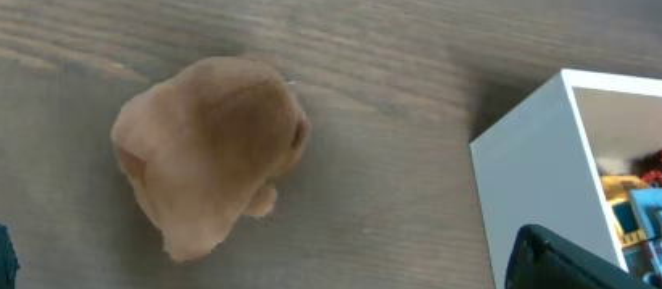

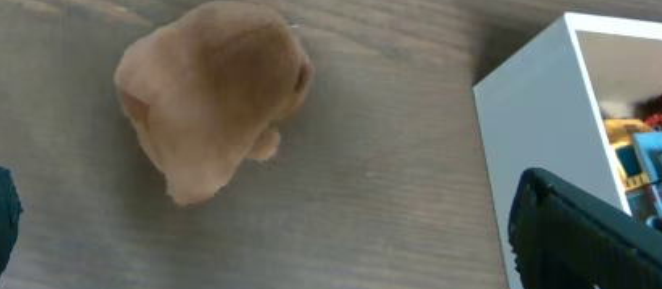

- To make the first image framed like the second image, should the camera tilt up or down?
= down
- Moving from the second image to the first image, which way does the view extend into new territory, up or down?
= up
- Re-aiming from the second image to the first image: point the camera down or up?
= up
